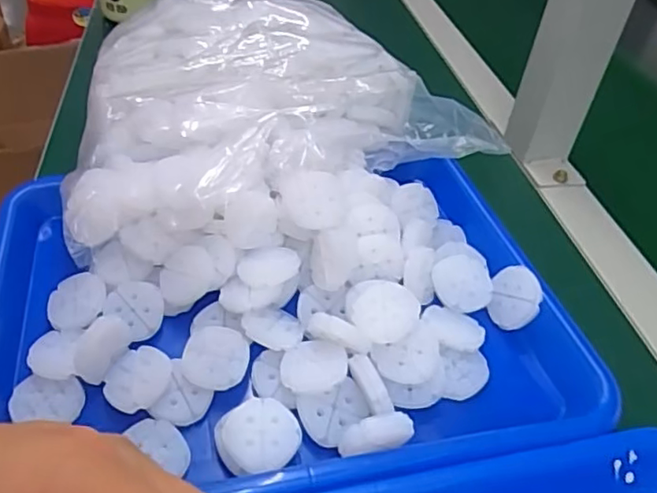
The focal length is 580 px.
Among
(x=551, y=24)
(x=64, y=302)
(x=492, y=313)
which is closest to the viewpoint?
(x=64, y=302)

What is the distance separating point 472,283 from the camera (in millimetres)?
380

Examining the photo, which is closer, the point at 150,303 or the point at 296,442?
the point at 296,442

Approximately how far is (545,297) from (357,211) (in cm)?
12.1

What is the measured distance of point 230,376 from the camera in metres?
0.32

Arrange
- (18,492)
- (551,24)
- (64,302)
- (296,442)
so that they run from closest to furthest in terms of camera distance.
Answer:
(18,492) → (296,442) → (64,302) → (551,24)

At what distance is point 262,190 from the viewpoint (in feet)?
1.18

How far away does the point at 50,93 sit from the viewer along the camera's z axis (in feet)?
3.40

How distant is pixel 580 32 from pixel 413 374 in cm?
29.3

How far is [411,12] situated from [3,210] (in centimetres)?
57.3

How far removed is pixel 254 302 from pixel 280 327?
0.067 ft

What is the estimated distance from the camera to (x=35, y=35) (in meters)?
1.23

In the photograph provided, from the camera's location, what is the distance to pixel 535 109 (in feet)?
1.62

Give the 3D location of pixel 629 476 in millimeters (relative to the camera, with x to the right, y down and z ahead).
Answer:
(141, 108, 307)

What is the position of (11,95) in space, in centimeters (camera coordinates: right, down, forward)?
(-60.6, -28.7, 103.6)

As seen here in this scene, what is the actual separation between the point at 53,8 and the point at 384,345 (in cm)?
115.9

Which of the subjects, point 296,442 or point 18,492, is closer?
point 18,492

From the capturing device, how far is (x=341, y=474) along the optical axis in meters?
0.28

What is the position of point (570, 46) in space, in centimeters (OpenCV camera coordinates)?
(18.3, -15.3, 45.1)

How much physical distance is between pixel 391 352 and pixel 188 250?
0.14 m

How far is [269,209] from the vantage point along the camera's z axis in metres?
0.37

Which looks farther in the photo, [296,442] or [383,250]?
[383,250]

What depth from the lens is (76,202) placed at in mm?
348
